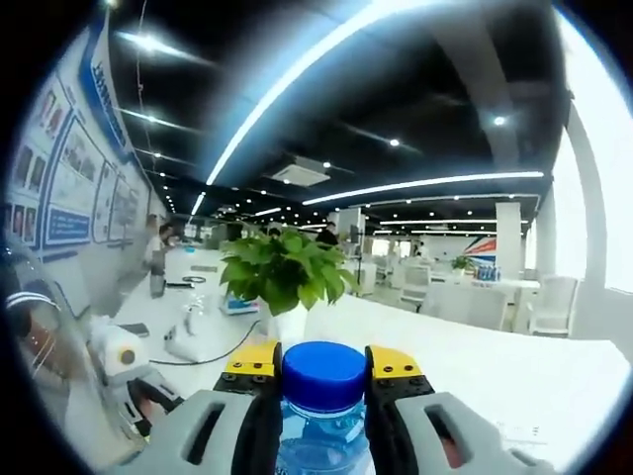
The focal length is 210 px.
Operator: how far away is the spot at pixel <318, 159> from the camera in this shot
(Unit: m) Tell me briefly.
Robot: Looks like 3.60 m.
Operator: Tell me the distance from the viewpoint to the spot at pixel <316, 395>. (Unit: m) Answer in a sentence.
Robot: The spot at pixel <316, 395> sits about 0.07 m away.
Operator: For the spot at pixel <377, 108> and the spot at pixel <248, 397>, how much farther from the camera is the first? (Unit: m) Answer in a sentence.
Robot: The spot at pixel <377, 108> is 2.16 m farther back.
